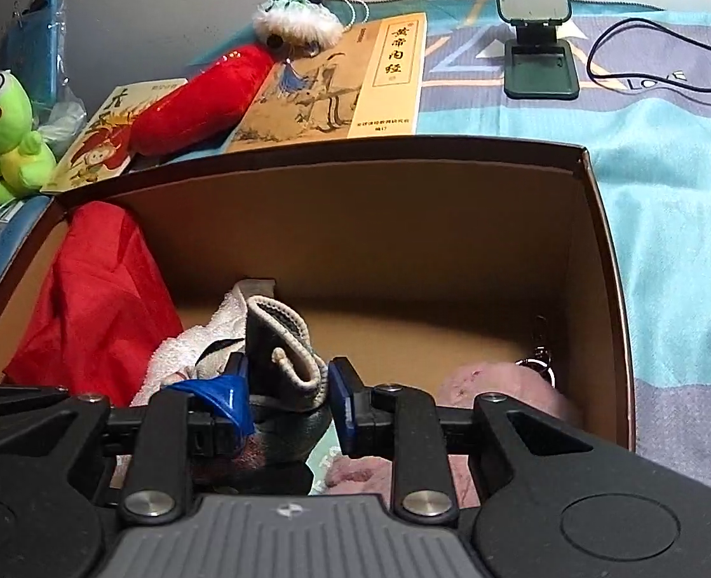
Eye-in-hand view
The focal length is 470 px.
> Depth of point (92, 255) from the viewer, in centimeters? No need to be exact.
25 cm
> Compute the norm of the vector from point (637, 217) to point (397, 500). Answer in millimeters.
287 mm
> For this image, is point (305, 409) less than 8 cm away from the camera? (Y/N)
N
